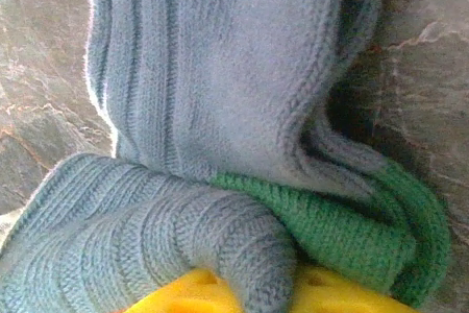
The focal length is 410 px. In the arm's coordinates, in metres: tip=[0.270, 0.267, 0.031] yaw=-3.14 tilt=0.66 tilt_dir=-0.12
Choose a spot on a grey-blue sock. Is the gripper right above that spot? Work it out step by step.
Grey-blue sock: pixel (216, 39)
Where the gripper would land: (313, 246)
Gap right in the image ≈ -0.020 m
Gap up in the image ≈ 0.052 m
Image right, in the arm's axes = (cos(yaw), sin(yaw)) = (cos(-3.14), sin(-3.14)) = (-1.000, -0.002)
Image up, in the arm's axes = (-sin(yaw), cos(yaw)) = (0.002, -1.000)
Move = gap right × image right + gap up × image up = -0.020 × (-1.000, -0.002) + 0.052 × (0.002, -1.000) = (0.020, -0.052) m
New position = tip + move = (0.270, 0.267) + (0.020, -0.052) = (0.290, 0.215) m
Length of the move = √(0.020² + (-0.052)²) = 0.056 m
Lined up (within 0.02 m)? 0.056 ≥ 0.02, so no
